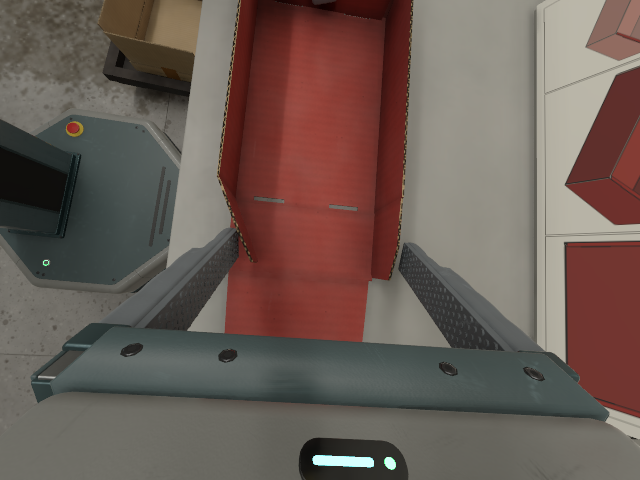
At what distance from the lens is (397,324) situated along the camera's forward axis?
0.25 metres

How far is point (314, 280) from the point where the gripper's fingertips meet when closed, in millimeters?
43

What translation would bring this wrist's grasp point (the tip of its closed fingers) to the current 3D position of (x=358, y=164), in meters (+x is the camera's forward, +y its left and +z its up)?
(0.047, -0.037, 0.081)

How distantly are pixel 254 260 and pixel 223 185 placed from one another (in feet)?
0.20

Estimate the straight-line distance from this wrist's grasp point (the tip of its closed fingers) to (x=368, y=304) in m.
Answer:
0.08

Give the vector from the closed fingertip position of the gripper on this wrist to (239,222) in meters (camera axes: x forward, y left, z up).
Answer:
(-0.012, 0.061, 0.021)

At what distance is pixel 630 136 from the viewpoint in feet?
0.73

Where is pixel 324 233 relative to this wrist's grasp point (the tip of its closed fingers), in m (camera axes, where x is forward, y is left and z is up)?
(0.036, -0.003, 0.014)

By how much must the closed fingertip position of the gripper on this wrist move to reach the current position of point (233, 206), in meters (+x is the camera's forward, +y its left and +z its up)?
(-0.013, 0.065, 0.033)

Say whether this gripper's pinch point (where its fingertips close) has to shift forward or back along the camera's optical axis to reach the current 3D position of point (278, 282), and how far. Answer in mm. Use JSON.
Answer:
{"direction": "forward", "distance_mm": 27}

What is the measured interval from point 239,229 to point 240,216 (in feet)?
0.08

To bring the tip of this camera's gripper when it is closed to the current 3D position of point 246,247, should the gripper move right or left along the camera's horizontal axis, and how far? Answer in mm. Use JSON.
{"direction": "left", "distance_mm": 53}

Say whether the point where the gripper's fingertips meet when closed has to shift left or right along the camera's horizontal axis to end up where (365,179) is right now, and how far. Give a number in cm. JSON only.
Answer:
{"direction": "right", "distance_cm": 4.3}

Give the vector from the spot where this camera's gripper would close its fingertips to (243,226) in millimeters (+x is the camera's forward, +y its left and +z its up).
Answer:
(7, 64, 19)

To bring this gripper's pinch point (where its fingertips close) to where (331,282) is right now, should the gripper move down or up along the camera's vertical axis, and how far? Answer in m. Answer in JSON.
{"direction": "down", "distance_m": 0.032}

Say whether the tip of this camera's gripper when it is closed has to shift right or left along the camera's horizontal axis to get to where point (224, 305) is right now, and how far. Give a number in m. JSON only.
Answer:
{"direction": "left", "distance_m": 0.085}

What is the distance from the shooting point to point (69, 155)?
75.5cm

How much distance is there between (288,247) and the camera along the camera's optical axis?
23.9 centimetres

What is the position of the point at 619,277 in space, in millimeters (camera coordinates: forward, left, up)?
(218, -250, -31)
